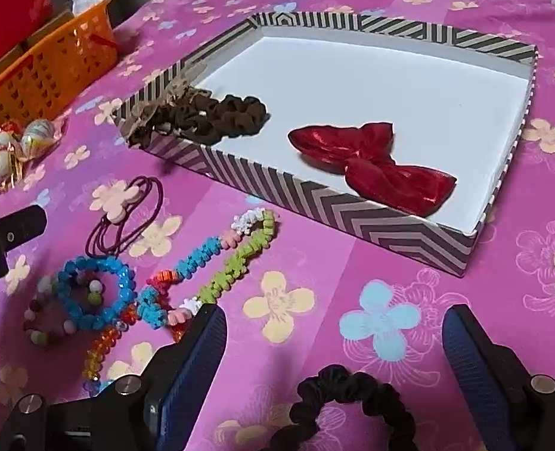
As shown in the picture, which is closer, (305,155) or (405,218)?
(405,218)

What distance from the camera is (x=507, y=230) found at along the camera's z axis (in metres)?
0.18

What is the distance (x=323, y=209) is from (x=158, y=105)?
154 millimetres

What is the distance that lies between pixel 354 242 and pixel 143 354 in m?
0.14

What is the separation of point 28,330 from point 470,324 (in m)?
0.28

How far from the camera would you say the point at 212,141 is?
11.51 inches

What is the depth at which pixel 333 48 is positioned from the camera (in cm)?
35.9

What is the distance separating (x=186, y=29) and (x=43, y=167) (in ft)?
1.13

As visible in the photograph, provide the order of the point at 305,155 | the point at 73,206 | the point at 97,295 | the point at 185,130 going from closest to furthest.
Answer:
the point at 97,295, the point at 305,155, the point at 185,130, the point at 73,206

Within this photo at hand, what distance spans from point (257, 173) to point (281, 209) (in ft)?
0.10

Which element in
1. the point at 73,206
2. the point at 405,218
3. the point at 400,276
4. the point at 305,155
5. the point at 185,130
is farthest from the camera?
the point at 73,206

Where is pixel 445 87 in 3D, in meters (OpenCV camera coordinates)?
(0.139, -0.117, 0.272)

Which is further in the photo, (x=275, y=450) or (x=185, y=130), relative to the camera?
(x=185, y=130)

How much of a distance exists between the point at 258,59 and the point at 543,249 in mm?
344

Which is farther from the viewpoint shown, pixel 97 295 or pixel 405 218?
pixel 97 295

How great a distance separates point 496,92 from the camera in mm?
253

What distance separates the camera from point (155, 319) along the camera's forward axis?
0.18 meters

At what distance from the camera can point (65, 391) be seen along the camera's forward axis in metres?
0.18

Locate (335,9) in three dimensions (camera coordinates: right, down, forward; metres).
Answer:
(0.076, -0.316, 0.466)

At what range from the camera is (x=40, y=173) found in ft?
1.24

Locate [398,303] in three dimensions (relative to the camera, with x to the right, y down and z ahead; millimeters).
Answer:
(59, 39, 171)

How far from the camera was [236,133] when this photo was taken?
11.46 inches

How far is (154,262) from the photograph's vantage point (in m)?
0.23
